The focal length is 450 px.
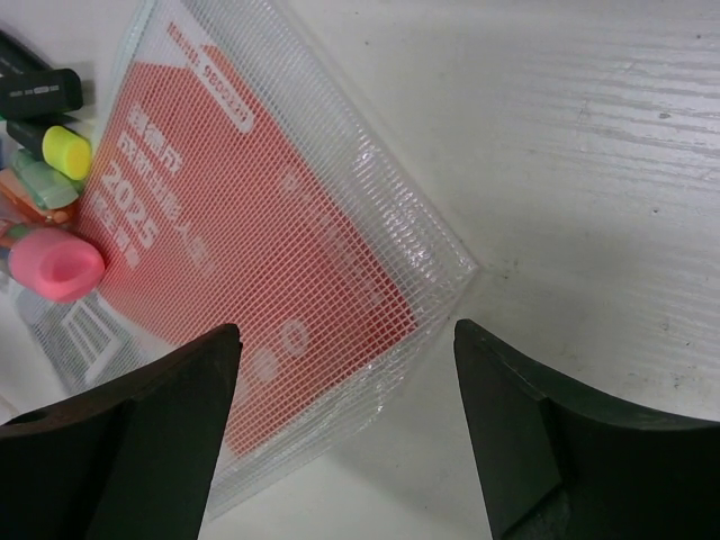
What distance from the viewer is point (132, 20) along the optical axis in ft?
0.825

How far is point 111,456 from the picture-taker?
0.074 m

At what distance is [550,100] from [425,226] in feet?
0.202

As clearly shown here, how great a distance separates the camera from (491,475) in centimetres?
10.8

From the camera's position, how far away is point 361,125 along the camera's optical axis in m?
0.185

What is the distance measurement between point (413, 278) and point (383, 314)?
22mm

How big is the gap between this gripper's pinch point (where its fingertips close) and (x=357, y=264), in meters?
0.050

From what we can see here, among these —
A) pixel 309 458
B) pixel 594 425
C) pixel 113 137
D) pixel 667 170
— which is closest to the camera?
pixel 594 425

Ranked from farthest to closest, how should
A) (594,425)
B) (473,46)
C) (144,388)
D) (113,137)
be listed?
1. (113,137)
2. (473,46)
3. (144,388)
4. (594,425)

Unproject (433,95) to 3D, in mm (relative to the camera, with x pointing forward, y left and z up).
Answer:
(168, -27, 68)

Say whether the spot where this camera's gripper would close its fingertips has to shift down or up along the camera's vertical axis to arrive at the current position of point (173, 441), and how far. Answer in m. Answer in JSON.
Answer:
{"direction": "down", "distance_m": 0.018}

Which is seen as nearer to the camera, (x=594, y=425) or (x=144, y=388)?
(x=594, y=425)

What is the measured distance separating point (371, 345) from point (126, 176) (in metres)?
0.190

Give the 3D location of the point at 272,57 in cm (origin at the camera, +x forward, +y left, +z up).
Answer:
(20.4, 4.1, 9.9)

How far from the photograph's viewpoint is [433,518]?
0.191m

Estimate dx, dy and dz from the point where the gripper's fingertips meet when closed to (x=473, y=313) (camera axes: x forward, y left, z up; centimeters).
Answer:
(2.2, -4.8, 0.4)

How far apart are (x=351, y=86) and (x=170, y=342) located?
0.184 meters

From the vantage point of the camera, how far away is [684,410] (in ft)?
0.457

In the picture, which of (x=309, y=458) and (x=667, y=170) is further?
(x=309, y=458)

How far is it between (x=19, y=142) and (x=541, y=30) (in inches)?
13.60

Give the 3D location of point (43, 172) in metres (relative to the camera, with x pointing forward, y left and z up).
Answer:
(0.288, 0.209, 0.066)

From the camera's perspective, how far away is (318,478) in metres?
0.221

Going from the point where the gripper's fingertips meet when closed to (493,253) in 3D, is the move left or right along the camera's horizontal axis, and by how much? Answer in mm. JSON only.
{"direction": "right", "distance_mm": 53}

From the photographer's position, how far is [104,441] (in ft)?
0.235

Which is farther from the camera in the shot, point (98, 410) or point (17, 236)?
point (17, 236)

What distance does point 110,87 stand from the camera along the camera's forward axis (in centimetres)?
26.7

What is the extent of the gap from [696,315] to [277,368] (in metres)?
0.175
